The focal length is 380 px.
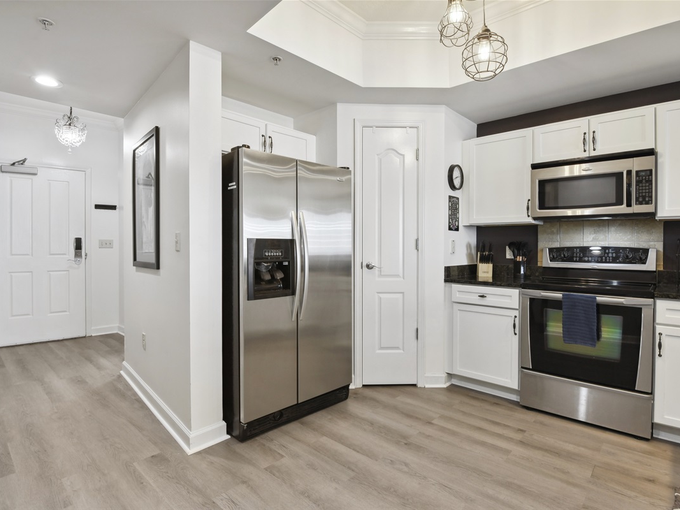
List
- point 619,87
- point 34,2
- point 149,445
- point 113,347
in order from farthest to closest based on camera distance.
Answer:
point 113,347 → point 619,87 → point 149,445 → point 34,2

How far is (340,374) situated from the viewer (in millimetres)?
2954

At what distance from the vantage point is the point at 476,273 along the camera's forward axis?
385 centimetres

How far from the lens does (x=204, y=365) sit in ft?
7.91

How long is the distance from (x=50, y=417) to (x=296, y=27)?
321cm

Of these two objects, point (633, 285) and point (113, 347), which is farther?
point (113, 347)

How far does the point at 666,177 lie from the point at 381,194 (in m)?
2.05

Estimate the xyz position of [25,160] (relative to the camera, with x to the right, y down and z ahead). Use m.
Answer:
(-3.75, -1.13, 4.62)

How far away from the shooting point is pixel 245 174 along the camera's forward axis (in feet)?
7.79

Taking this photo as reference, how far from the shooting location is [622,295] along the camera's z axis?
2.45m

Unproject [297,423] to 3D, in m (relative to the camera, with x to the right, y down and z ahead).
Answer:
(-0.30, 1.19, 2.67)

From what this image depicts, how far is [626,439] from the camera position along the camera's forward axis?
2392 millimetres

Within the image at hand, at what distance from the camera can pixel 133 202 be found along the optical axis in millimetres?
3397

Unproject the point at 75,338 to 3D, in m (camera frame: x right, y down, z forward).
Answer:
(-3.46, 1.09, 5.06)

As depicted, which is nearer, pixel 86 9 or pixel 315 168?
pixel 86 9

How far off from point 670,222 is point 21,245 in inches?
260

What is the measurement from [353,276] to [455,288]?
0.91 metres

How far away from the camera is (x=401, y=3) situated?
2.64 metres

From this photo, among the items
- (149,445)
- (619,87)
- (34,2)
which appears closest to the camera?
(34,2)

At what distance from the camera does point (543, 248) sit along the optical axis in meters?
3.34

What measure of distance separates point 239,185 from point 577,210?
253 cm

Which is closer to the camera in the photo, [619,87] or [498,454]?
[498,454]

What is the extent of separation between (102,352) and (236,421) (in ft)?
9.23
